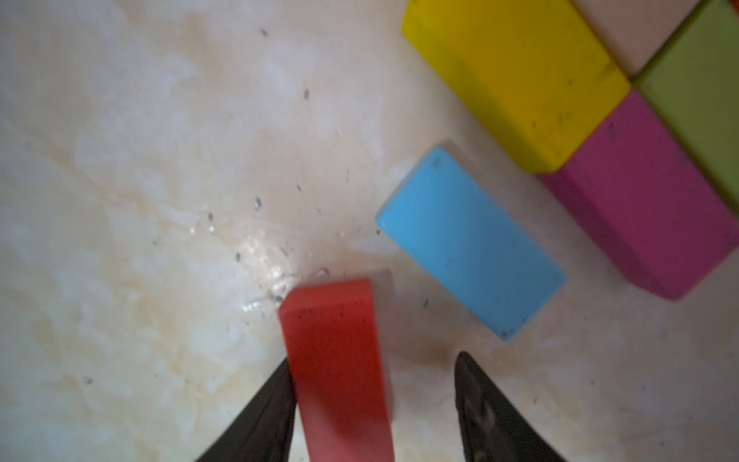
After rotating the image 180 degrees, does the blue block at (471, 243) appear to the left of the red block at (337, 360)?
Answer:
yes
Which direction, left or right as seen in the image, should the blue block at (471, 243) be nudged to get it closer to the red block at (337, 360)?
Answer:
left
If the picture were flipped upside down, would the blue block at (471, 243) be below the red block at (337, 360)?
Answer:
yes
